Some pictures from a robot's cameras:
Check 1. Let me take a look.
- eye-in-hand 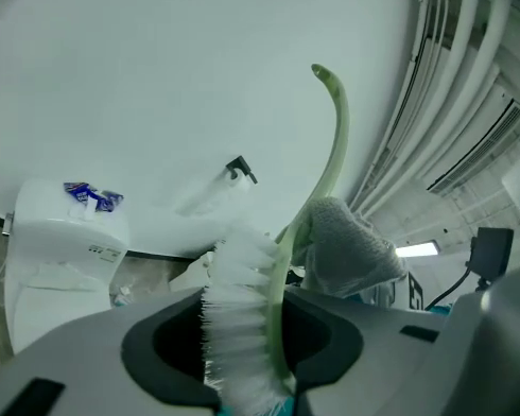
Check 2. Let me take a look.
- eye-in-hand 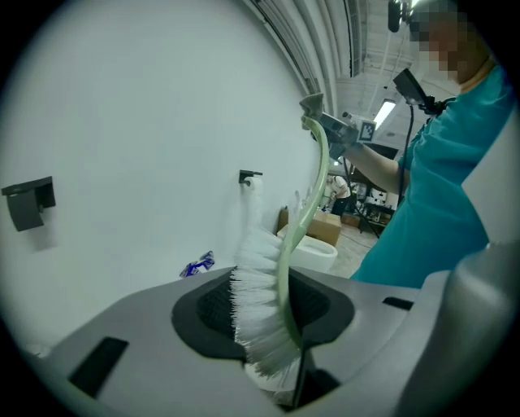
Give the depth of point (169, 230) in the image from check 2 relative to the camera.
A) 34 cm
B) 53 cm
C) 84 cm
B) 53 cm

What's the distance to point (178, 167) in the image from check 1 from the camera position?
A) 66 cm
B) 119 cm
A) 66 cm

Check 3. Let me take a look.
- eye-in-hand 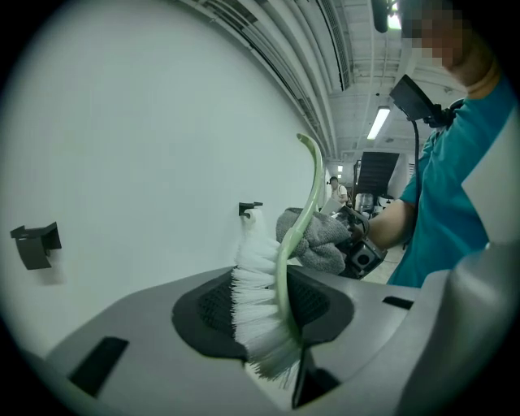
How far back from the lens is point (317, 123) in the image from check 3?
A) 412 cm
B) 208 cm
B) 208 cm

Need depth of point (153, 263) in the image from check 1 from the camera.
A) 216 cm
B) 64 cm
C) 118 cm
C) 118 cm

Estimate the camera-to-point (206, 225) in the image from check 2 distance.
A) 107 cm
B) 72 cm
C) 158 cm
B) 72 cm

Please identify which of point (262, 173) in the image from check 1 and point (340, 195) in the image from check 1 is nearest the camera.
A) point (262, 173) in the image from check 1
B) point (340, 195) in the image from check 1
A) point (262, 173) in the image from check 1

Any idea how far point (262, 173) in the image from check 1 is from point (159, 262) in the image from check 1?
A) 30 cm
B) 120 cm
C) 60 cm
B) 120 cm

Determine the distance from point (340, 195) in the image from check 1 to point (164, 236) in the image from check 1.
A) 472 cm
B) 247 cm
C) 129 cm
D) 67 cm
B) 247 cm

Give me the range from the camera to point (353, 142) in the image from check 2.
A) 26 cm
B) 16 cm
A) 26 cm

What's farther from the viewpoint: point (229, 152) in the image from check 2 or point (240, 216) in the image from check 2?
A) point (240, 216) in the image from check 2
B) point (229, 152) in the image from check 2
A) point (240, 216) in the image from check 2

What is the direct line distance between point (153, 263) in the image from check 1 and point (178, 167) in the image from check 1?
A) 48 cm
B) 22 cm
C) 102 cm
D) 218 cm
C) 102 cm

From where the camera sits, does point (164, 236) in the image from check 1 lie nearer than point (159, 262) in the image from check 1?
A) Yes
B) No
A) Yes

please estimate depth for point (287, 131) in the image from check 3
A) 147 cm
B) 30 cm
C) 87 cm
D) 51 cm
A) 147 cm

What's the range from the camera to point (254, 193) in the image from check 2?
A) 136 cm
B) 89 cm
B) 89 cm

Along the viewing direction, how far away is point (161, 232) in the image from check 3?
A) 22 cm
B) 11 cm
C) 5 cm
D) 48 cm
D) 48 cm

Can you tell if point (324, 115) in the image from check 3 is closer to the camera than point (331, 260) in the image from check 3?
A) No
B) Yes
A) No

